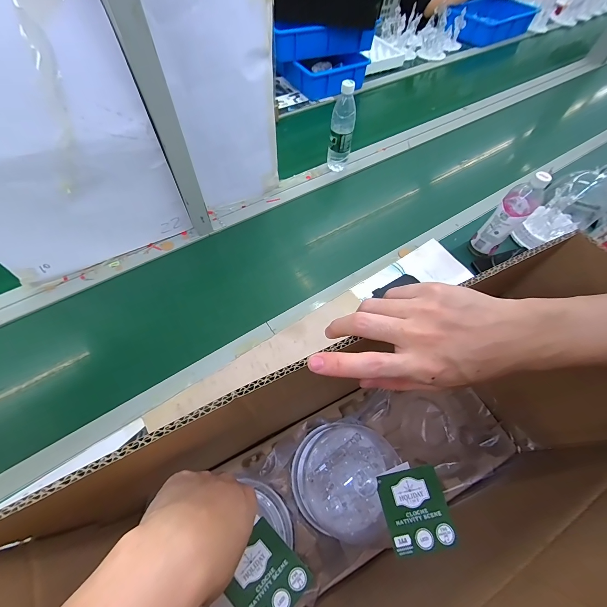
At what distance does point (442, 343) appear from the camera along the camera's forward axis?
20.1 cm

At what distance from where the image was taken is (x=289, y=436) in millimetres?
463

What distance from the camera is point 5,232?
55.6 centimetres

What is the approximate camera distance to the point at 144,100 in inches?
19.43

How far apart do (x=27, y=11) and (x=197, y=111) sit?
0.833ft

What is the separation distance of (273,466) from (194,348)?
0.480 meters

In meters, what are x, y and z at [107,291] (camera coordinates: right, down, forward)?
(-0.468, -0.029, 0.688)

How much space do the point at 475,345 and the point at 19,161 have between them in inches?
28.93

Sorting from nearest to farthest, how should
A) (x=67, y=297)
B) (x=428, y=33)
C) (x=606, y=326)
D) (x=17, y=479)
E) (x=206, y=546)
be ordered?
(x=206, y=546) → (x=606, y=326) → (x=17, y=479) → (x=67, y=297) → (x=428, y=33)

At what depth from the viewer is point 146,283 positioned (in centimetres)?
74.1

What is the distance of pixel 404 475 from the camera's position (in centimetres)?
30.2

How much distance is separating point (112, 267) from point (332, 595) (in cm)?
74.6

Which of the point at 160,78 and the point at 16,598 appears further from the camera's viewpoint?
the point at 160,78

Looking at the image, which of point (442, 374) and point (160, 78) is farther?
point (160, 78)

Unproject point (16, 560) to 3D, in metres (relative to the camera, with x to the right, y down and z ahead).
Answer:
(-0.221, 0.197, 0.221)

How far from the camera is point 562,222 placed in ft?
2.343

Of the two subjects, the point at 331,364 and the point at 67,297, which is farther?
the point at 67,297

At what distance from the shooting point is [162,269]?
76.2 cm

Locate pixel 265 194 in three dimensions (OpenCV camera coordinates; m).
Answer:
(-0.110, -0.315, 0.827)

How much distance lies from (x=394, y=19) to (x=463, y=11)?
385 millimetres

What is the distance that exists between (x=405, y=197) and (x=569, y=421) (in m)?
0.656

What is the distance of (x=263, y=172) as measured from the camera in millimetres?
770

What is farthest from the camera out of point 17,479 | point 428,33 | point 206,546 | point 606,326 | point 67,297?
point 428,33
